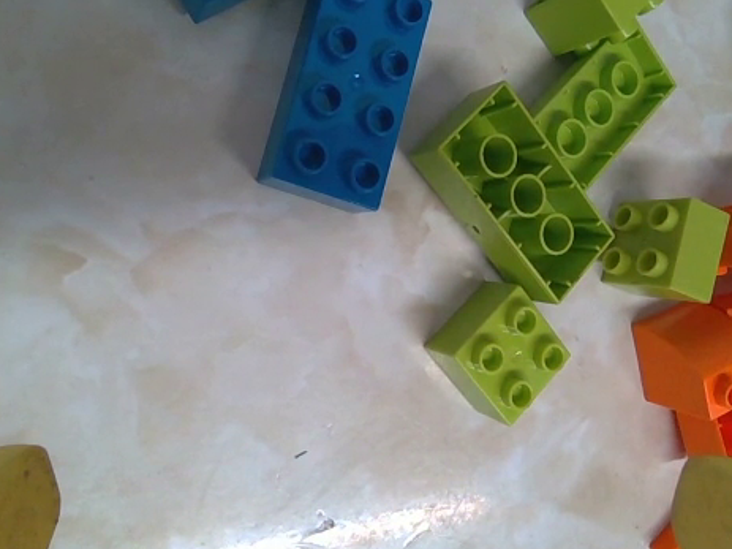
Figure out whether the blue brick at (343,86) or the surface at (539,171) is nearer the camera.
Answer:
blue brick at (343,86)
